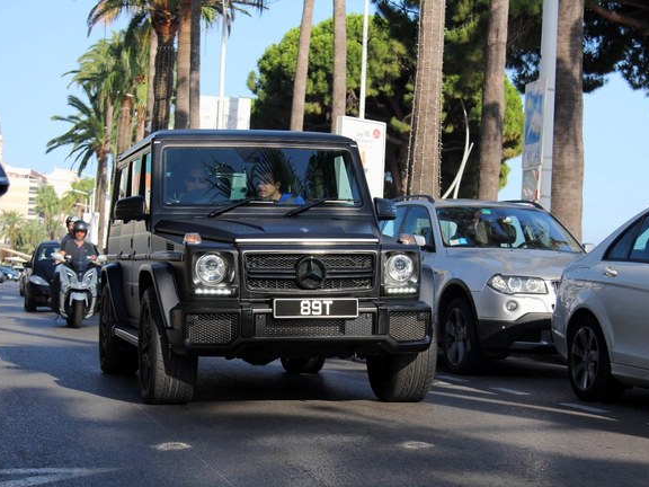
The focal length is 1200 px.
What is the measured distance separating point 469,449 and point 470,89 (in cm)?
4012

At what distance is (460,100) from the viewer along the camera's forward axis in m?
49.4

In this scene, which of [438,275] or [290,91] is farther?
[290,91]

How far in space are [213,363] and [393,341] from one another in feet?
15.7

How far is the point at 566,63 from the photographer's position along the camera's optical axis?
19499 millimetres

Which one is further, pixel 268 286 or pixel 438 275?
pixel 438 275

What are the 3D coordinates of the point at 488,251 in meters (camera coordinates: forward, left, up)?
(12.59, -1.72, -0.09)

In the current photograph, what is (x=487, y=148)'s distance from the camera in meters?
24.1

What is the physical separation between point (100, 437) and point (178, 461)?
999 millimetres

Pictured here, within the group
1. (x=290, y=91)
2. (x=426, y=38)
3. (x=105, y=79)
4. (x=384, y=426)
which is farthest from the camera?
(x=105, y=79)

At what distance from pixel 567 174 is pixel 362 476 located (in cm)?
1387

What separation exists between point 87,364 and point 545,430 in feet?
19.7

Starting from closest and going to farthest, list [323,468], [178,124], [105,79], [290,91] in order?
1. [323,468]
2. [178,124]
3. [290,91]
4. [105,79]

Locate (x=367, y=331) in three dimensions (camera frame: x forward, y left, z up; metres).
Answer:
(8.60, -0.31, -0.63)

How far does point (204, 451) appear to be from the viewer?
7.05 m

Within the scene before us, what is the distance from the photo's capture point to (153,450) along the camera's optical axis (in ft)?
23.2

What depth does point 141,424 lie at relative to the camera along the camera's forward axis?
814 centimetres

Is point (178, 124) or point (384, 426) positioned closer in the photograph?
point (384, 426)

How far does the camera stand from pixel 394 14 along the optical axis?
34.6 meters

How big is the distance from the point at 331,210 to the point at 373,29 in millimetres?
40048

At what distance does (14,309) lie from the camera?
28976 mm

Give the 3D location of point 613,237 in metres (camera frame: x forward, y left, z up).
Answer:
(10.01, -2.41, 0.05)

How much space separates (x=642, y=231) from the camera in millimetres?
9582
